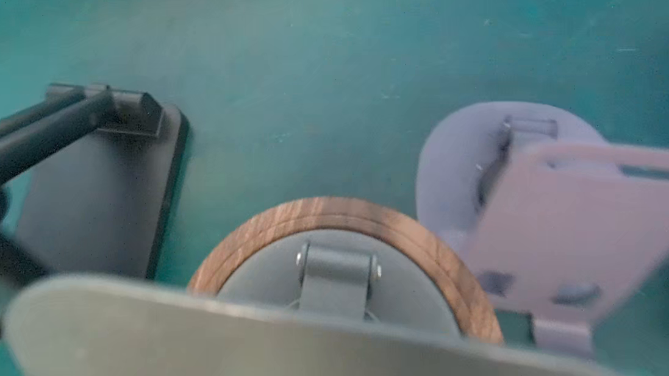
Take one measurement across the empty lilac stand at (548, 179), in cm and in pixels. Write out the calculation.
True size ~ 9.4 cm
Endpoints: (465, 107), (654, 271)
Size in the image = sqrt((654 - 465)**2 + (271 - 107)**2) = 250 px
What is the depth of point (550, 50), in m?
0.193
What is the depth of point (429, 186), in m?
0.183
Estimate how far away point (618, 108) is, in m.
0.182
